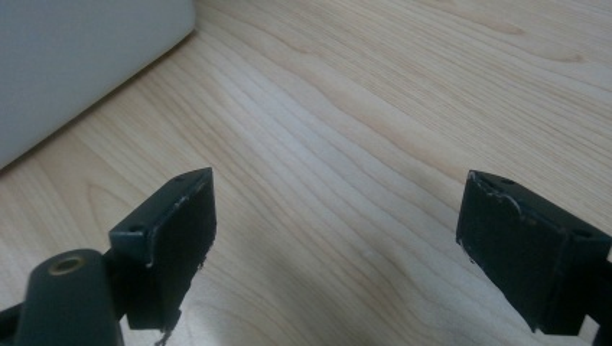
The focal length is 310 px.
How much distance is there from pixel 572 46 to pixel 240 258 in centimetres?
21.4

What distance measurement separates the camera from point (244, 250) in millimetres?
130

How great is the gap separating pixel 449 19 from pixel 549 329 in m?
0.181

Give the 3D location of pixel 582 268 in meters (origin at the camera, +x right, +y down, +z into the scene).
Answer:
(0.056, 0.019, 0.063)

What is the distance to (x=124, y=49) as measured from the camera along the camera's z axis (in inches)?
6.16

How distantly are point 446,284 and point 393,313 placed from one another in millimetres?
24

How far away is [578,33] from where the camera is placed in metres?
0.182

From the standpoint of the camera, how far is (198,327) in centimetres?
11.7

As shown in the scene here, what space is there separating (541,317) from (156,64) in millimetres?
200

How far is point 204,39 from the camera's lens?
0.187 metres

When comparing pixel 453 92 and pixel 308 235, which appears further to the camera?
pixel 453 92

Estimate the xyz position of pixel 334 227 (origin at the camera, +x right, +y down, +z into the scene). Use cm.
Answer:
(1.2, 2.3, 13.4)

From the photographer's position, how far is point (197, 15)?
0.198 metres

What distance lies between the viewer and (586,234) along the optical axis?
0.062 meters

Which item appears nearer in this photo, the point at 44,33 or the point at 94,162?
the point at 44,33

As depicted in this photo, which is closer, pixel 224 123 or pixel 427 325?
pixel 427 325

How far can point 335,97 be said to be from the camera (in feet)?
0.542
